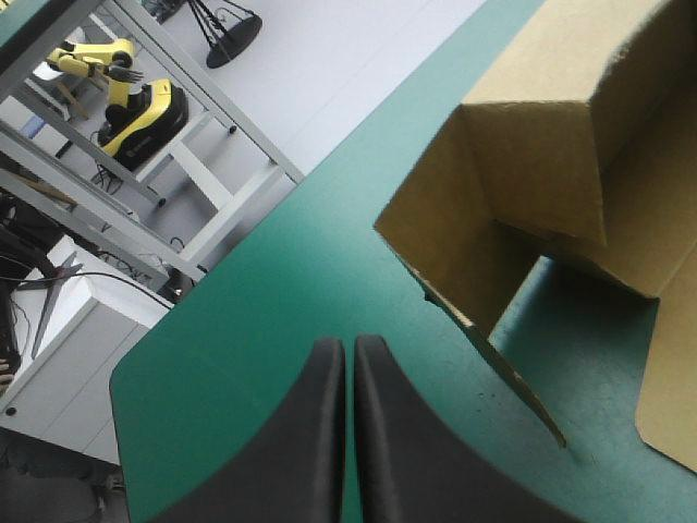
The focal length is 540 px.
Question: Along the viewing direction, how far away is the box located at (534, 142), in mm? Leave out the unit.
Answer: 337

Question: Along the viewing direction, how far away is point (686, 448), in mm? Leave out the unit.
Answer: 330

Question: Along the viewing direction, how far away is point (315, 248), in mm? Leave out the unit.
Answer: 641

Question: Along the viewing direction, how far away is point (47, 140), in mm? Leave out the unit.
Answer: 3344

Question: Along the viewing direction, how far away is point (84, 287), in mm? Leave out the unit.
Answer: 1478

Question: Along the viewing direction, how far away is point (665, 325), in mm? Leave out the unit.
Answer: 376

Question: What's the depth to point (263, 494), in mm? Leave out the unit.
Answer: 63

